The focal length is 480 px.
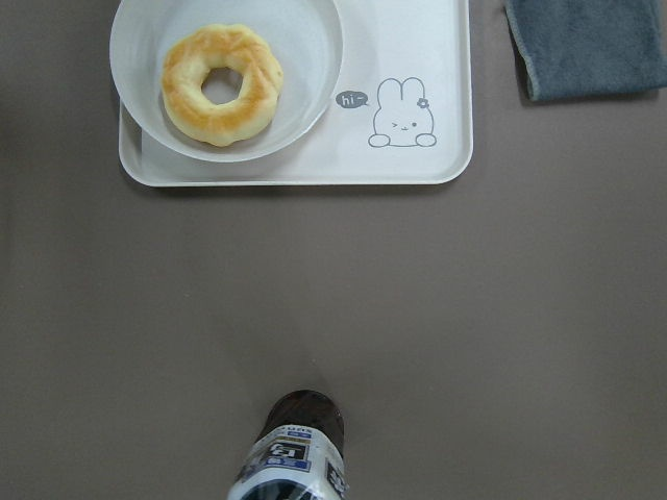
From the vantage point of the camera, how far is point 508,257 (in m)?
0.419

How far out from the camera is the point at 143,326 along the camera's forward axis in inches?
16.47

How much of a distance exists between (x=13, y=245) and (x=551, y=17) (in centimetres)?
51.8

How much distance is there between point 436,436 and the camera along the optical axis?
408 mm

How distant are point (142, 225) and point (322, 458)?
0.867ft

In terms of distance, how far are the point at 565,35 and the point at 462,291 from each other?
0.799 ft

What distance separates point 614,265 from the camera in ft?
1.371

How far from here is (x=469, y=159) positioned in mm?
414

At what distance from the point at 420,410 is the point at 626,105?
1.070 feet

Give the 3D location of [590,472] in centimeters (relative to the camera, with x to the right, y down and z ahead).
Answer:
(21.5, 18.9, 40.5)

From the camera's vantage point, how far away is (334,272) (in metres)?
0.420

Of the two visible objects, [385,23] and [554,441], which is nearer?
[554,441]

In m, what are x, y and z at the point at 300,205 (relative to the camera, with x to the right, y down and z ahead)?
(-0.030, -0.038, 0.425)

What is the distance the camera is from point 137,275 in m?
0.422

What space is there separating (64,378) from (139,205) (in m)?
0.163

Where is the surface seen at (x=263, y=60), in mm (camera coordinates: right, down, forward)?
(-60, -156, 401)

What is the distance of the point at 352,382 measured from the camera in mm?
413

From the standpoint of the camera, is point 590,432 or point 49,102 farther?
point 49,102

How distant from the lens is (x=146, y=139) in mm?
430

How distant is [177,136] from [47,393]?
9.79 inches
